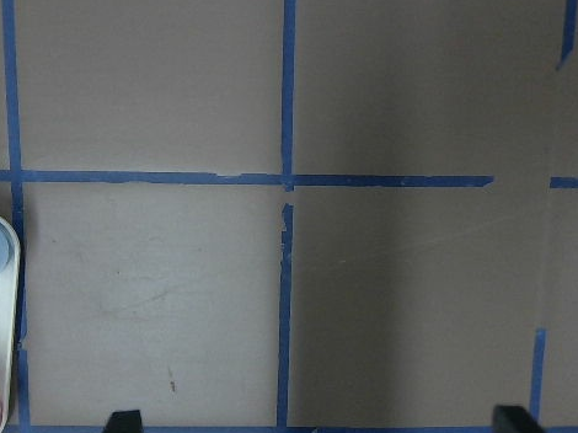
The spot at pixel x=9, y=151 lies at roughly 0.492 meters from the camera.
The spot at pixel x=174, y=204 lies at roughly 0.506 meters from the camera.
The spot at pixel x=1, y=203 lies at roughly 0.497 meters from the camera.
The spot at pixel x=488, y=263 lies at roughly 0.530 meters from the camera.
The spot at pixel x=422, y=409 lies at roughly 0.546 meters from the camera.
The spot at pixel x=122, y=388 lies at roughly 0.526 meters from the camera.
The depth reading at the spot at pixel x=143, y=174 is 0.501 meters.
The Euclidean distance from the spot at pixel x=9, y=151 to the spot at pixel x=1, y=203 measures 0.046 meters.
